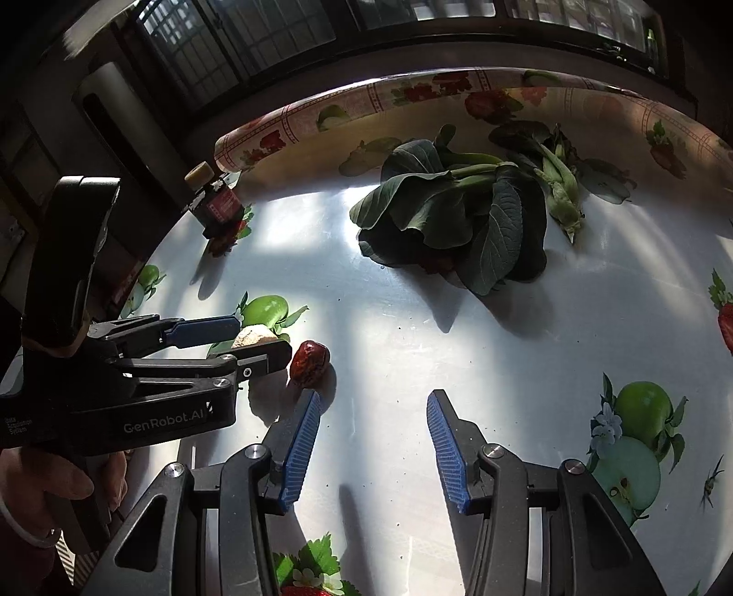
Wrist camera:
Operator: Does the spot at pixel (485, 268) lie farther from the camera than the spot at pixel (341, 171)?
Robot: no
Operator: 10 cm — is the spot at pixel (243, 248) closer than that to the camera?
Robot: no
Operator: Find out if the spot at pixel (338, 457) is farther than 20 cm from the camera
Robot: no
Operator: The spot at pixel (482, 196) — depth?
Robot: roughly 18.0 cm
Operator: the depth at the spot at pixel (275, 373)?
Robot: roughly 17.7 cm
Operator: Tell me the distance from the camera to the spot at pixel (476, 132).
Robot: roughly 26.2 cm
